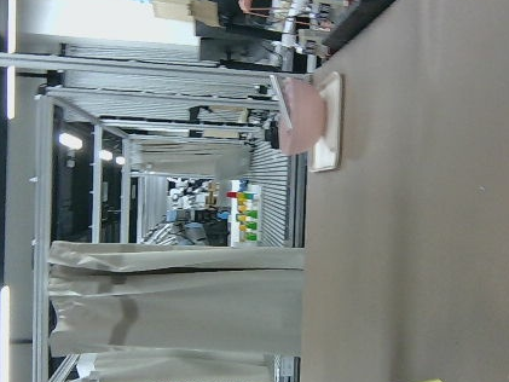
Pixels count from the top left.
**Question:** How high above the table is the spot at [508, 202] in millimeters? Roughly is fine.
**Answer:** 0

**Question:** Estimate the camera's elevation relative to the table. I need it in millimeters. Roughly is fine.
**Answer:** 302

